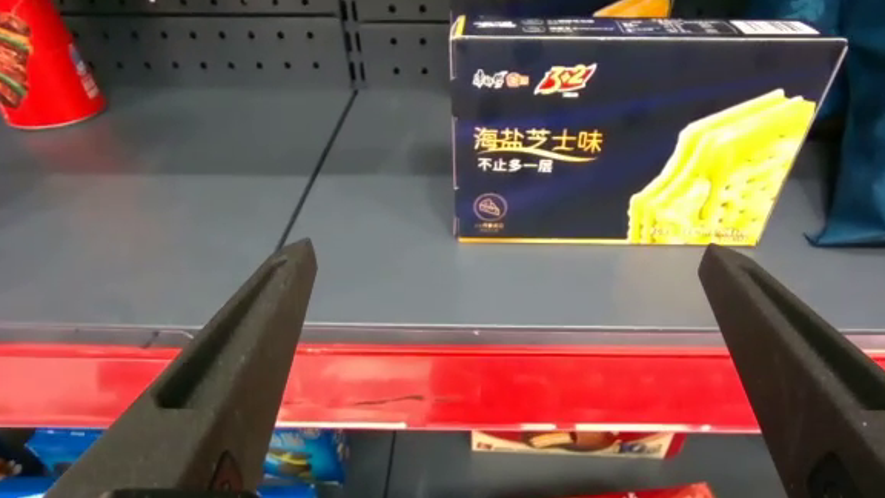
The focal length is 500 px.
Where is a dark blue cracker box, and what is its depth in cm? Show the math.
Position in the image: (644, 136)
Opposite edges: (452, 126), (807, 132)
Apparent size = √((807 − 452)² + (132 − 126)²) = 355 px
Actual size ≈ 16.3 cm
Distance from the camera = focal length × actual size ÷ apparent size = 500 × 16.3 ÷ 355 = 23.0 cm
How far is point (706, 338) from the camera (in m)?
0.223
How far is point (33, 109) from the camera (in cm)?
38.4
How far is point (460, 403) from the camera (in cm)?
23.3
